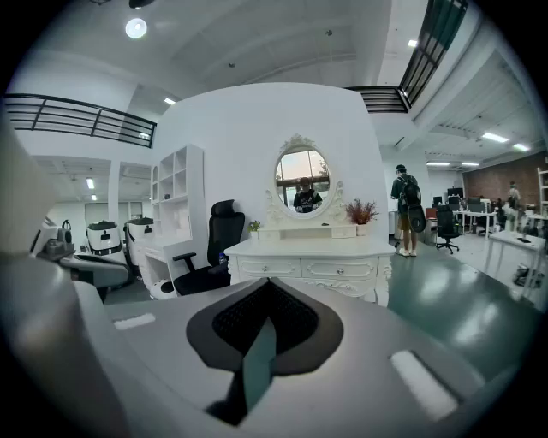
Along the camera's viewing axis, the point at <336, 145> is 0.91 m out.
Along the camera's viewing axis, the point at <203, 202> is 1.52 m out.
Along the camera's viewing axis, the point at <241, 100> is 1.23 m out.
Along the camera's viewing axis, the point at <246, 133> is 1.23 m out.
